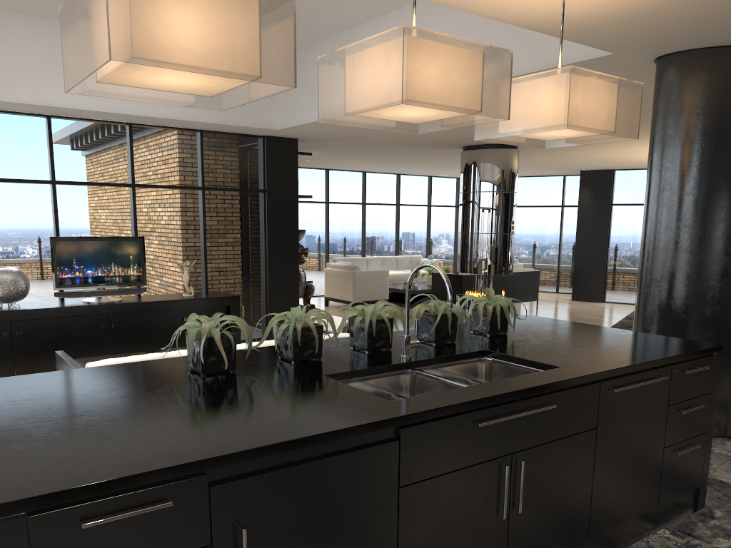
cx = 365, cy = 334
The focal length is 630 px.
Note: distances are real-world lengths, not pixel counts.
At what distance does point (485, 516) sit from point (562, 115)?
1.70 meters

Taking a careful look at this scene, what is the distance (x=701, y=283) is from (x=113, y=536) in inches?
156

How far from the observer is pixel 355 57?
7.65 feet

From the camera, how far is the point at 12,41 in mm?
6004

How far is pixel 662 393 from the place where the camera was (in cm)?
280

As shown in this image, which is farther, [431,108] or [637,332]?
[637,332]

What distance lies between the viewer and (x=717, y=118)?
3965mm

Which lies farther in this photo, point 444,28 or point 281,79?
point 444,28

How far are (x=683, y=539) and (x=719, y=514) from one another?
1.31 feet

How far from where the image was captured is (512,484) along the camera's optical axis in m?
2.28

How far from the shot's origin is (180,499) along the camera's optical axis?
1525mm

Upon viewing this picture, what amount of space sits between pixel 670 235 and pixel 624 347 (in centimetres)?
161

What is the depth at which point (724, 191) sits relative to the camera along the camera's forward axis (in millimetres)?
4024

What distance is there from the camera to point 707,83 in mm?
3957

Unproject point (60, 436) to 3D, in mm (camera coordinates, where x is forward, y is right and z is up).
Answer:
(1695, -821, -274)

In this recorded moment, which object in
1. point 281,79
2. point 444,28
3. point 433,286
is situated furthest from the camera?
point 433,286

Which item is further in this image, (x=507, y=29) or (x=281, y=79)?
(x=507, y=29)

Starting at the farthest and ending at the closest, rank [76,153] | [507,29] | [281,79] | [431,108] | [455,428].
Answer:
[76,153] → [507,29] → [431,108] → [455,428] → [281,79]

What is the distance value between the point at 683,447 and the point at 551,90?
176 cm

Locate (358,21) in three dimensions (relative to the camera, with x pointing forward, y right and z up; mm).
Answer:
(6169, -66, 3061)

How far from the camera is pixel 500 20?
3.45 metres

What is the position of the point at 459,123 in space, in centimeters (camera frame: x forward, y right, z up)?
(267, 40, 90)

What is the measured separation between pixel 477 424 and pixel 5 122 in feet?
21.8
